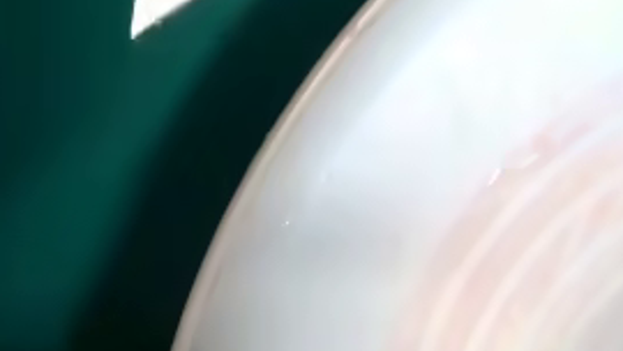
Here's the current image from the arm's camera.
<question>Where in the image do you see a plate, and how far from the camera (in centimetres)? It may not be in the frame, in which case answer "NOT_FOUND".</question>
<answer>(x=573, y=160), 11cm</answer>
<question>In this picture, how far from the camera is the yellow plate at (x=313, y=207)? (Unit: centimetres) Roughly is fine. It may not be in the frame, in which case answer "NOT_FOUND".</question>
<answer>NOT_FOUND</answer>
<question>How far back from the lens is pixel (x=400, y=158)? (Unit: centimetres) Roughly is fine.</question>
<answer>10</answer>
